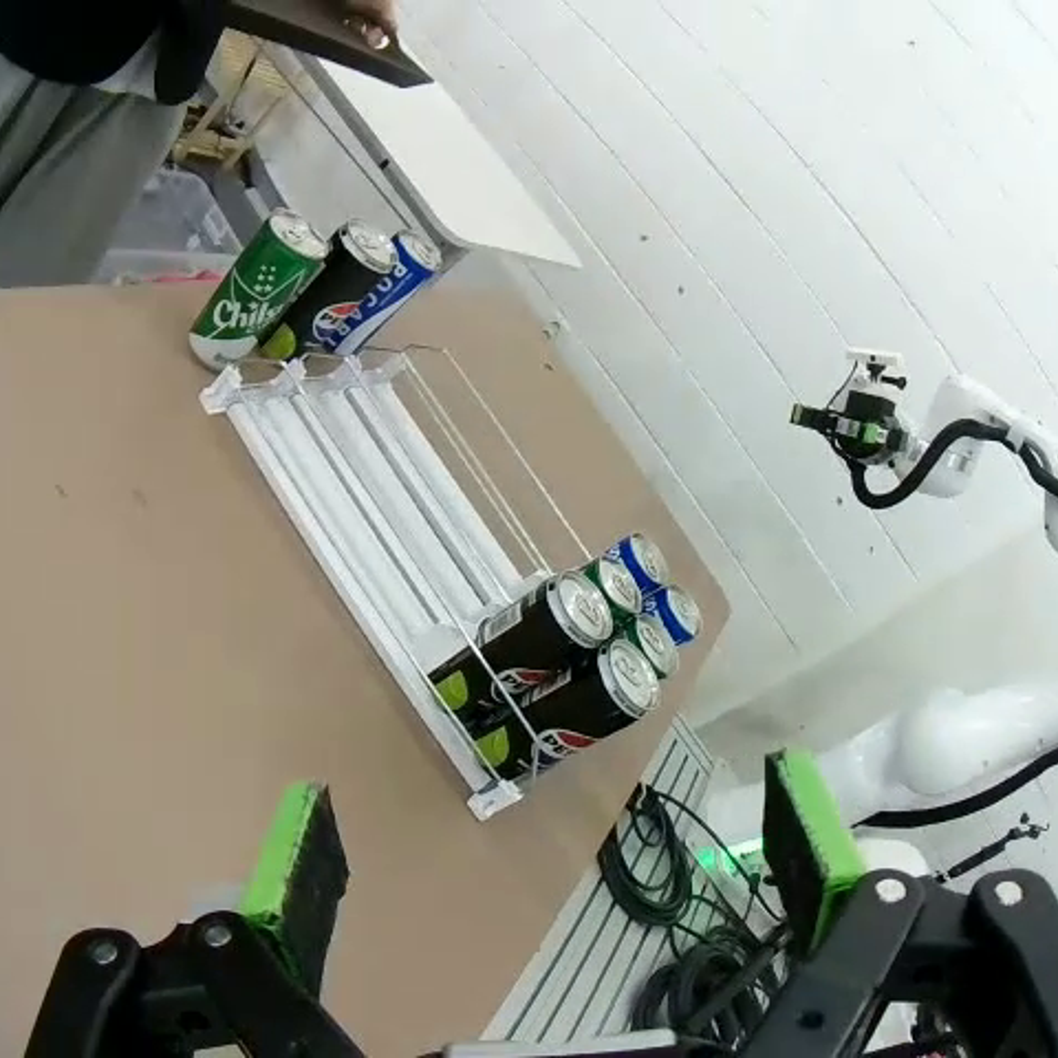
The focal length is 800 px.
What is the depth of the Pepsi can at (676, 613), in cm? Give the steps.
Actual size ≈ 5.1 cm
Edge pixels: (654, 591), (696, 633)
Apparent size = √((696 − 654)² + (633 − 591)²) = 59 px
Distance from the camera = focal length × actual size ÷ apparent size = 800 × 5.1 ÷ 59 = 69.2 cm
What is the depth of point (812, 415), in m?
0.971
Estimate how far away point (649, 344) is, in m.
2.044
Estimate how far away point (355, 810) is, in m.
0.473
